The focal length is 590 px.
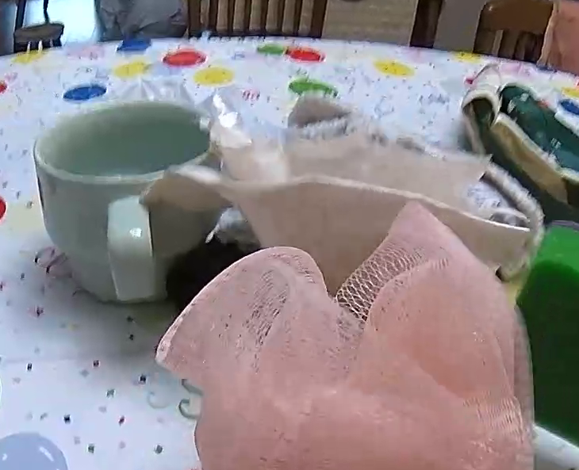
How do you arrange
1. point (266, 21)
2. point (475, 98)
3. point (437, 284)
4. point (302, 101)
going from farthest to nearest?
point (266, 21)
point (302, 101)
point (475, 98)
point (437, 284)

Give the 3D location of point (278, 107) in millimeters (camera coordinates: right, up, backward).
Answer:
(-10, 109, -498)

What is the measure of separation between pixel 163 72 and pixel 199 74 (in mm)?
35

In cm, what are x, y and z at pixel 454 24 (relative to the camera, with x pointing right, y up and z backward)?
(61.5, 84.1, -215.6)

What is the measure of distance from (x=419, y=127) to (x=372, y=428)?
412 mm

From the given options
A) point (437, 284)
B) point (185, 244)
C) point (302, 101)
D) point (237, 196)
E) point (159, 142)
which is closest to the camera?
point (437, 284)

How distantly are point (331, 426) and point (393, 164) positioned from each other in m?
0.132

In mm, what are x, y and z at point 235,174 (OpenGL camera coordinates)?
(-21, 24, -230)

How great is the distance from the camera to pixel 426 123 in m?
0.500

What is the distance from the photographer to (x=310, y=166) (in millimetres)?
224

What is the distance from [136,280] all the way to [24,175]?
0.209 metres

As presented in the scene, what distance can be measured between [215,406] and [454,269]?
0.063 meters

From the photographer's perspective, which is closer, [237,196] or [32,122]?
[237,196]

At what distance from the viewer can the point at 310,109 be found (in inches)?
16.46

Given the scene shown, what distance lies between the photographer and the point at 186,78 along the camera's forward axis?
54.4 cm

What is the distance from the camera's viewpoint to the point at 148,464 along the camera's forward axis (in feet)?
0.684

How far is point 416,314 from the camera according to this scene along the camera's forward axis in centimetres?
12.9

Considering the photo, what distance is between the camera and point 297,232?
0.660 ft

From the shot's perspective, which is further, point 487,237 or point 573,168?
point 573,168

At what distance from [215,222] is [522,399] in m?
0.174

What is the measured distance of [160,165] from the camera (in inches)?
12.20

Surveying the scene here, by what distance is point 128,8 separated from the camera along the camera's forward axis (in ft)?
7.801
